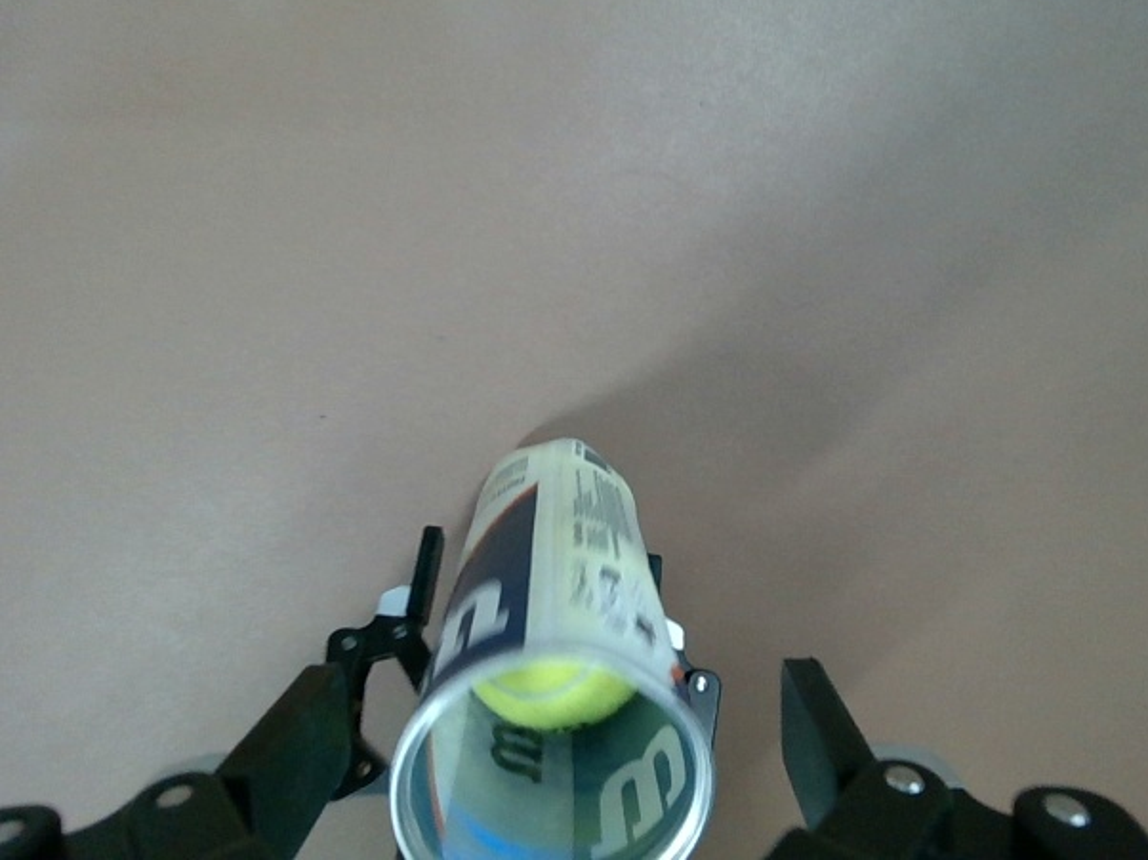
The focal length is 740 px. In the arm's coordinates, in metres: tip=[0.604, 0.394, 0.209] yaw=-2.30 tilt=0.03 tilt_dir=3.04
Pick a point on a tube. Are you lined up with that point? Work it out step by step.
Tube: pixel (553, 555)
Where the gripper would land: (573, 577)
Error right in the picture ≈ -0.006 m
Error up in the picture ≈ 0.001 m
Picture right, in the arm's axes = (cos(yaw), sin(yaw)) = (cos(-2.30), sin(-2.30)) = (-0.666, -0.746)
Picture up, in the arm's axes = (-sin(yaw), cos(yaw)) = (0.746, -0.666)
Move = error right · picture right + error up · picture up = -0.006 · (-0.666, -0.746) + 0.001 · (0.746, -0.666) = (0.005, 0.004) m
Target = tip + move = (0.604, 0.394) + (0.005, 0.004) = (0.609, 0.398) m
Distance to move = √(0.005² + 0.004²) = 0.006 m
Lined up (within 0.02 m)? 0.006 < 0.02, so yes
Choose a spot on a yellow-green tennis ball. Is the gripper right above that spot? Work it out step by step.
Yellow-green tennis ball: pixel (553, 693)
Where the gripper would land: (573, 577)
Error right in the picture ≈ -0.008 m
Error up in the picture ≈ -0.050 m
Picture right, in the arm's axes = (cos(yaw), sin(yaw)) = (cos(-2.30), sin(-2.30)) = (-0.666, -0.746)
Picture up, in the arm's axes = (-sin(yaw), cos(yaw)) = (0.746, -0.666)
Move = error right · picture right + error up · picture up = -0.008 · (-0.666, -0.746) + (-0.050) · (0.746, -0.666) = (-0.032, 0.039) m
Target = tip + move = (0.604, 0.394) + (-0.032, 0.039) = (0.572, 0.433) m
Distance to move = √((-0.032)² + 0.039²) = 0.050 m
Lined up (within 0.02 m)? 0.050 ≥ 0.02, so no
